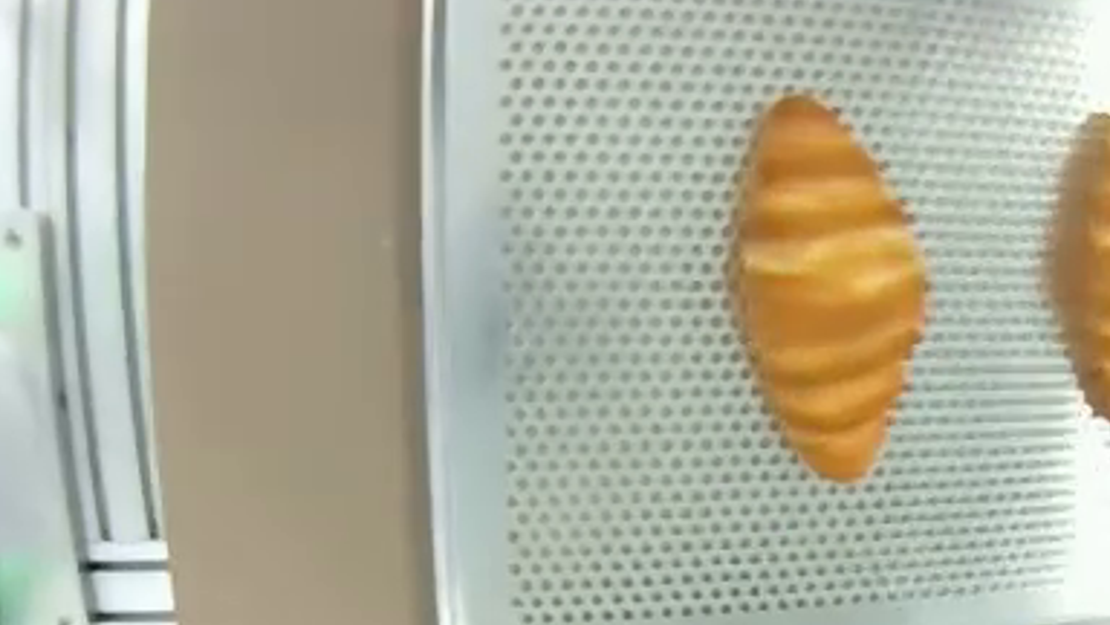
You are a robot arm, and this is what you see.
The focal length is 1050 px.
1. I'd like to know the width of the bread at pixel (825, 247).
6.9 cm
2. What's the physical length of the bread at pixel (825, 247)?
13.8 cm
